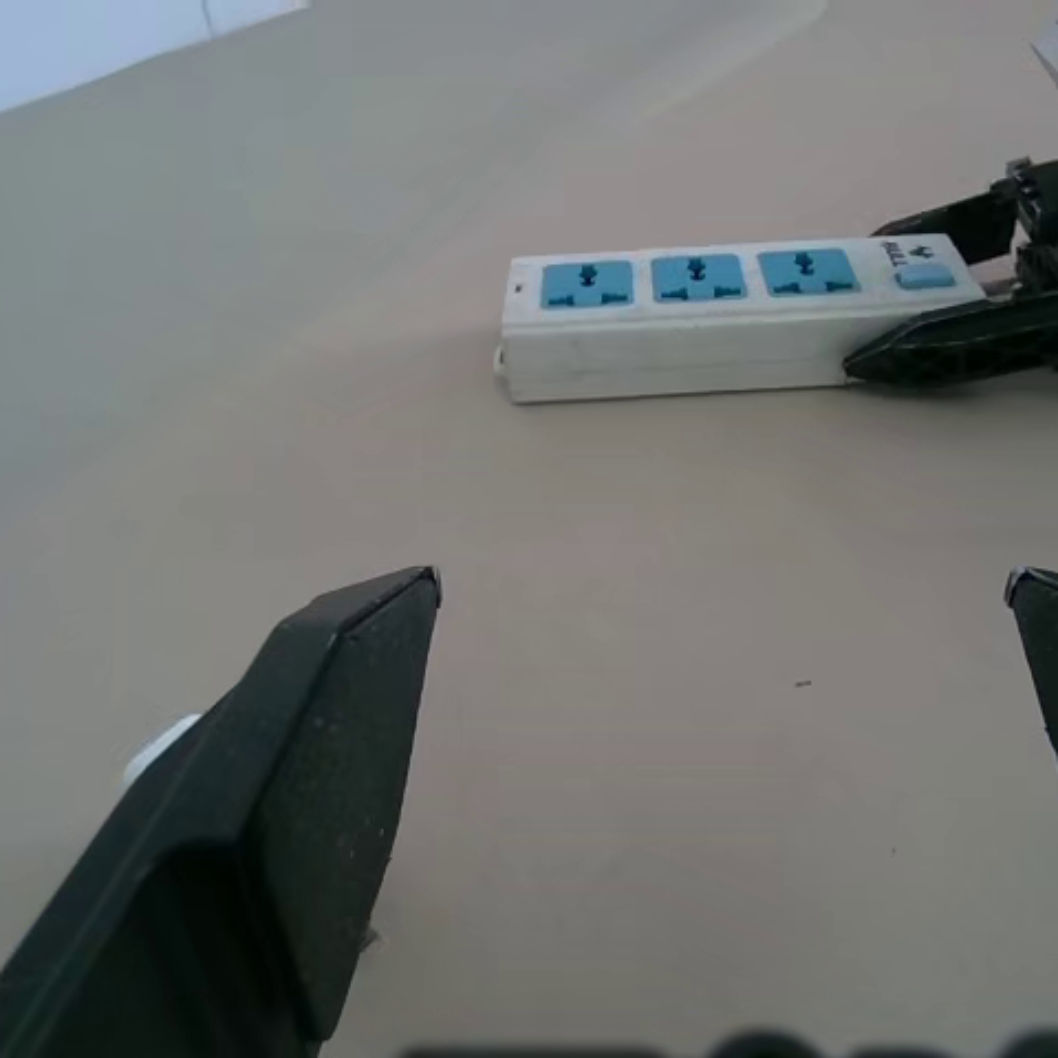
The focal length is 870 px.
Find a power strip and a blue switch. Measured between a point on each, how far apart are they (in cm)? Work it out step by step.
Power strip: at (750, 314), depth ≈ 31.8 cm
Blue switch: at (915, 276), depth ≈ 32.3 cm
Difference across the image ≈ 6.4 cm
Depth difference = 32.3 − 31.8 = 0.5 cm
Total distance = √(difference across the image² + depth difference²) = √(6.4² + 0.5²) = 6.4 cm
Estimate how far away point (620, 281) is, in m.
0.335
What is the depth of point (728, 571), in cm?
27.2
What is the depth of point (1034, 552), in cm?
27.2
